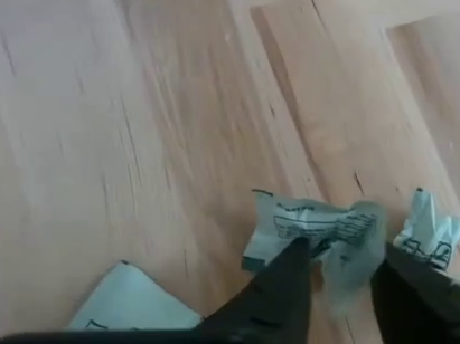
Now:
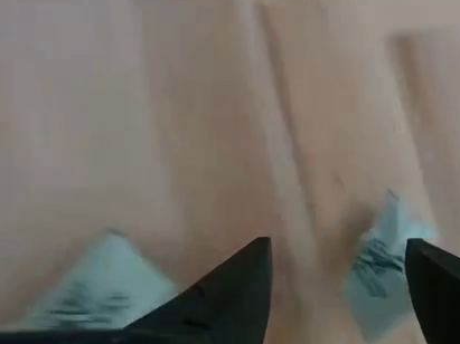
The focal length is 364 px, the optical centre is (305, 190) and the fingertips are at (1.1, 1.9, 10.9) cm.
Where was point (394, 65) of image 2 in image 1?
[400, 56]
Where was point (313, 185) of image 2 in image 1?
[333, 191]
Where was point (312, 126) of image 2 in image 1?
[325, 130]
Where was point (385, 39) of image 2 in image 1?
[387, 31]
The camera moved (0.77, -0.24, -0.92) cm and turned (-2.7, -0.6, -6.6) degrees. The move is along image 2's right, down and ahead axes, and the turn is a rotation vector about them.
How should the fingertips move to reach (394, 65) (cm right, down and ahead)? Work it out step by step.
Same point in image 1: (400, 56)
Lens distortion: small
With the camera's turn undone = (400, 56) rotated by (2.7, 0.6, 6.6) degrees = (422, 48)
Shift in x = 422 - 394 = 28 px
Pixels from centre = 422 - 305 = 117 px
Depth = (focal length * move right - pixels from centre * move ahead) / shift = (364 * 0.77 - 117 * (-0.92)) / 28 = (280.28 - (-107.64)) / 28 = 387.92 / 28 = 13.9 cm
Right of the camera = (x - centre x) * depth / focal length = (394 - 305) * 13.9 / 364 = 3.4 cm
Down from the camera = (y - centre y) * depth / focal length = (65 - 190) * 13.9 / 364 = -4.8 cm
Offset = (right, down, depth) - fingertips = (3.4, -4.8, 13.9) - (1.1, 1.9, 10.9) = (2.3, -6.7, 3.0) cm
If I closed now, would that point be between the fingertips? no
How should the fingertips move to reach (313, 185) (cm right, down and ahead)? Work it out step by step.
Same point in image 1: (333, 191)
Lens distortion: small
With the camera's turn undone = (333, 191) rotated by (2.7, 0.6, 6.6) degrees = (338, 177)
Shift in x = 338 - 313 = 25 px
Pixels from centre = 338 - 305 = 33 px
Depth = (focal length * move right - pixels from centre * move ahead) / shift = (364 * 0.77 - 33 * (-0.92)) / 25 = (280.28 - (-30.36)) / 25 = 310.64 / 25 = 12.4 cm
Right of the camera = (x - centre x) * depth / focal length = (313 - 305) * 12.4 / 364 = 0.3 cm
Down from the camera = (y - centre y) * depth / focal length = (185 - 190) * 12.4 / 364 = -0.2 cm
Offset = (right, down, depth) - fingertips = (0.3, -0.2, 12.4) - (1.1, 1.9, 10.9) = (-0.8, -2.1, 1.5) cm
If I closed now, would that point be between the fingertips? no
